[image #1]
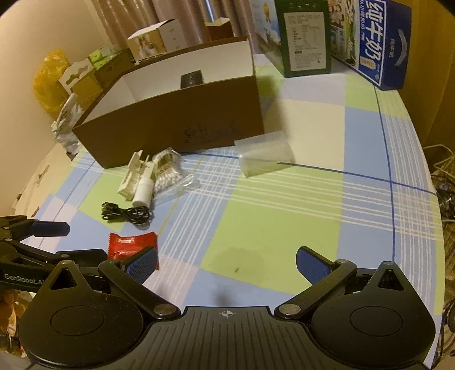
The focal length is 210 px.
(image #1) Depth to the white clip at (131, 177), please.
31.5 centimeters.
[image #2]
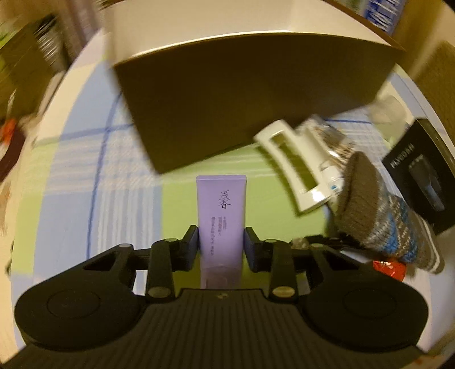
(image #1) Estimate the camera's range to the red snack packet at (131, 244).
24.7 centimeters.
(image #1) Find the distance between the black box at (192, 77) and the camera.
36.5 centimeters.
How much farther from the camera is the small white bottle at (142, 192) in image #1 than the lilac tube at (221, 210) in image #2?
18.1 centimeters.
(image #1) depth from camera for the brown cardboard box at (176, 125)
31.1 centimeters.
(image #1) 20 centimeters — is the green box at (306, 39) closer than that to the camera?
Nope.
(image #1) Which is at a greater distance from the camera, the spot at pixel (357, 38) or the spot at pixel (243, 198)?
The spot at pixel (357, 38).
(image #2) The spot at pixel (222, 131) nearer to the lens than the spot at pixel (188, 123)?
Nope.
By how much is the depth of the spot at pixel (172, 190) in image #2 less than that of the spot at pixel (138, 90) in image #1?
30.9 centimeters.
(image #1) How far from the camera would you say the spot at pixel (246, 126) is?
30.9 centimeters.
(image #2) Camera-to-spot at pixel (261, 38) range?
10.6 centimeters.
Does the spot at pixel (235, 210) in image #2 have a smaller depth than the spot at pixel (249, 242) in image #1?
Yep.
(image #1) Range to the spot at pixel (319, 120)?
33.5 centimeters.
